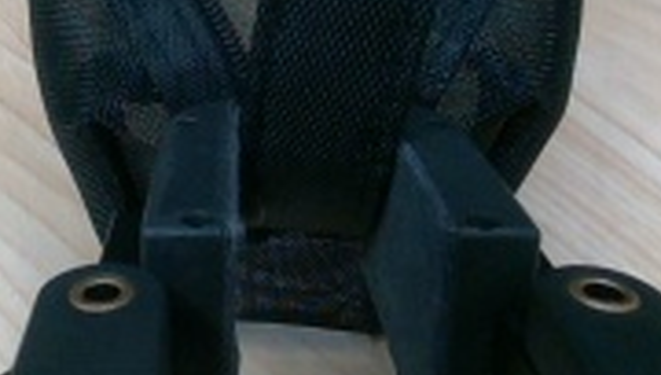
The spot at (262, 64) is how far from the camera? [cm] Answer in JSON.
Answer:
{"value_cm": 8.5}
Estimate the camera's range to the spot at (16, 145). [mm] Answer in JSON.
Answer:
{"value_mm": 172}
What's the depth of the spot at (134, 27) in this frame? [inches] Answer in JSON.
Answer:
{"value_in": 3.7}
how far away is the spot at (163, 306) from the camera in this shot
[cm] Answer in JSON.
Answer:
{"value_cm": 6.9}
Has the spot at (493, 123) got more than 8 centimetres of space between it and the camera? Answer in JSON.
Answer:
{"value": true}
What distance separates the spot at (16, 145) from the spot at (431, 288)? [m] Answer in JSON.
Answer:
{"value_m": 0.124}
